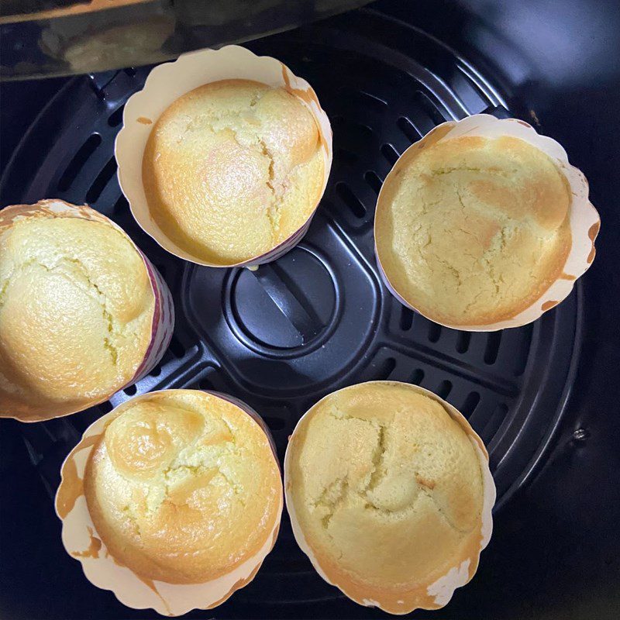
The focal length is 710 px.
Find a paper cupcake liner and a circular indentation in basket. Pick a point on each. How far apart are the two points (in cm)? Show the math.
Paper cupcake liner: pixel (454, 572), depth ≈ 20.6 cm
Circular indentation in basket: pixel (283, 301), depth ≈ 23.3 cm
Gap across the image ≈ 9.4 cm
Depth gap = 23.3 − 20.6 = 2.7 cm
Straight-line distance = √(gap across the image² + depth gap²) = √(9.4² + 2.7²) = 9.8 cm
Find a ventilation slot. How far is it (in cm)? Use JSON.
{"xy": [78, 161], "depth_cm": 23.9}
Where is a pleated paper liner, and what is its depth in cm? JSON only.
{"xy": [576, 215], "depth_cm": 21.8}
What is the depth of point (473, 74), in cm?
23.3
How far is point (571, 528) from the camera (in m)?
0.22
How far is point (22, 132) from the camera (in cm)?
23.4
